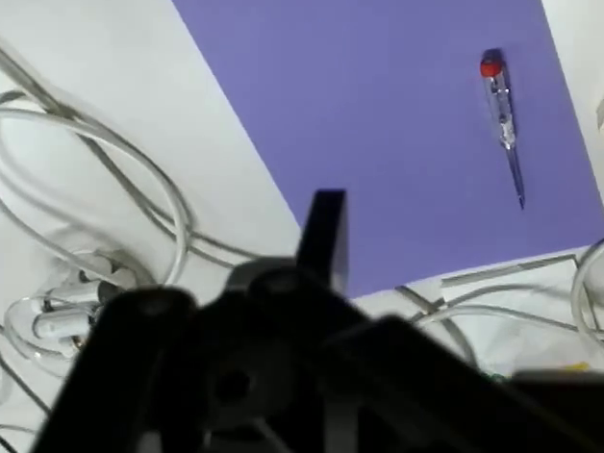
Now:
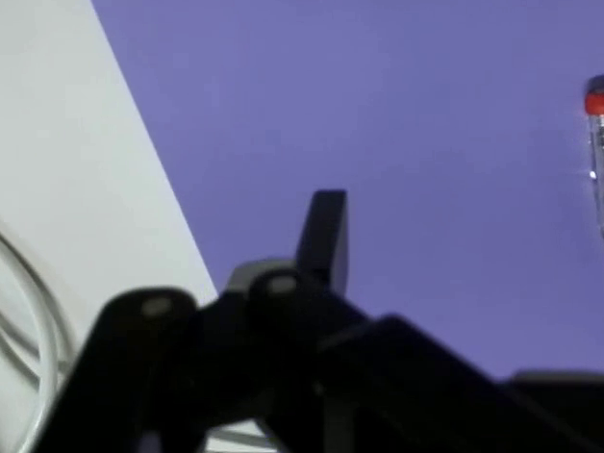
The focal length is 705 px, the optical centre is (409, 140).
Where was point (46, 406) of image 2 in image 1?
[181, 250]
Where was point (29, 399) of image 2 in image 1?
[170, 247]
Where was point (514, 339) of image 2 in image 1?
[456, 203]
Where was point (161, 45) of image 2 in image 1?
[225, 41]
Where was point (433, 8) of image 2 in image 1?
[385, 14]
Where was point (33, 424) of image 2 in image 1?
[174, 261]
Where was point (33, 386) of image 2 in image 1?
[172, 239]
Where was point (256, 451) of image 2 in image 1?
hidden
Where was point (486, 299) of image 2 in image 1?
[436, 180]
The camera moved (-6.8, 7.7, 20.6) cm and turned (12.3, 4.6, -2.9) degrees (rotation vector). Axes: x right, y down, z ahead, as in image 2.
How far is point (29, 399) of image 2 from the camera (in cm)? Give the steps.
Match in image 1: (170, 247)
Lens distortion: small
With the camera's turn undone = (170, 247) rotated by (-12.3, -4.6, 2.9) degrees = (79, 401)
Disparity in x = 79 − 29 = 50 px
Pixels from centre = 79 − 409 = -330 px
Depth = (focal length × move right − pixels from centre × move ahead) / disparity = (705 × (-6.8) − (-330) × 20.6) / 50 = (-4794 − (-6798)) / 50 = 2004 / 50 = 40.1 cm
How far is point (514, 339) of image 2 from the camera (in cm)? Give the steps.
Match in image 1: (456, 203)
Lens distortion: small
With the camera's turn undone = (456, 203) rotated by (-12.3, -4.6, 2.9) degrees = (393, 362)
Disparity in x = 393 − 514 = -121 px
Pixels from centre = 393 − 409 = -16 px
Depth = (focal length × move right − pixels from centre × move ahead) / disparity = (705 × (-6.8) − (-16) × 20.6) / (-121) = (-4794 − (-329.6)) / (-121) = -4464.4 / (-121) = 36.9 cm
